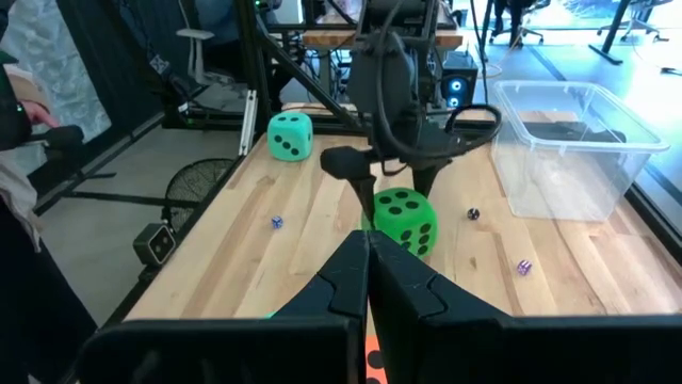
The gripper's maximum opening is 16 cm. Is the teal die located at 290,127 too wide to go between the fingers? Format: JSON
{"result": false}

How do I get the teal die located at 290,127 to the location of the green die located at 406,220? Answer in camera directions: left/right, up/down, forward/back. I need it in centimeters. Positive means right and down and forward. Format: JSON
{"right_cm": 18.0, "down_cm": 16.0, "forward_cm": -27.5}

